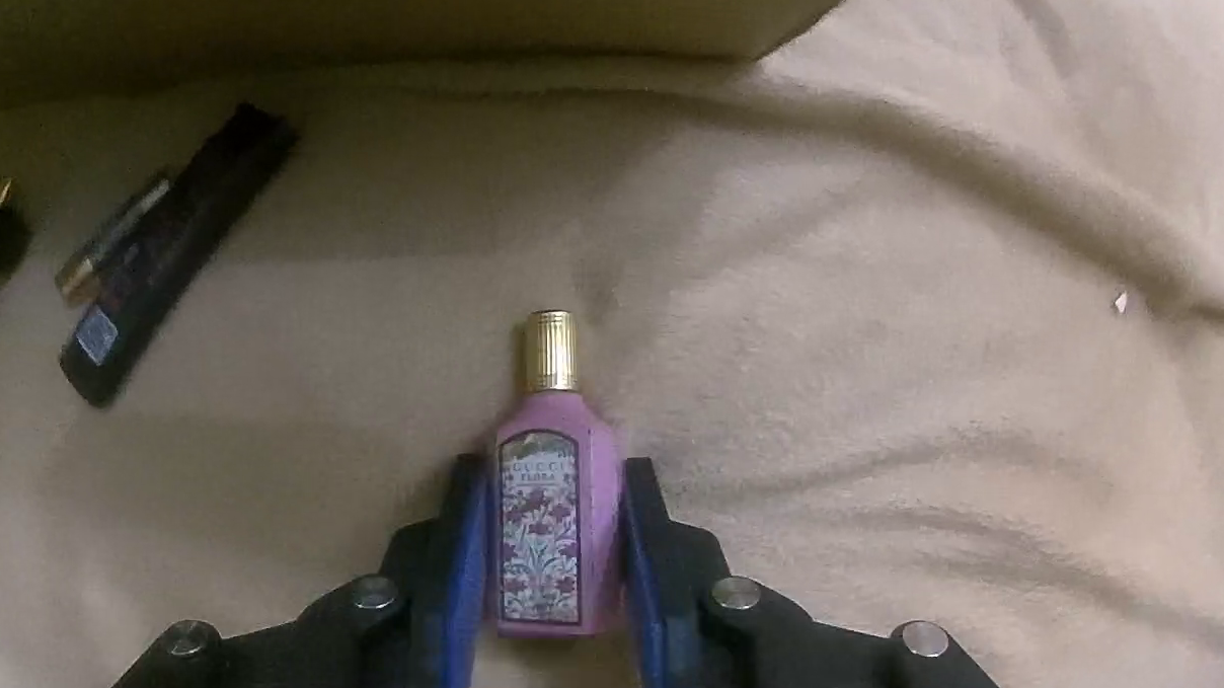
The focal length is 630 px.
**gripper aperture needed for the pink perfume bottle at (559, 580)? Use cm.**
Something like 2.2 cm.

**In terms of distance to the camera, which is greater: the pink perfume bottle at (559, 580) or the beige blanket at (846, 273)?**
Farther: the beige blanket

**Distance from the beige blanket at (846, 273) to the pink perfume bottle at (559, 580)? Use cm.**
About 8.8 cm, straight-line.

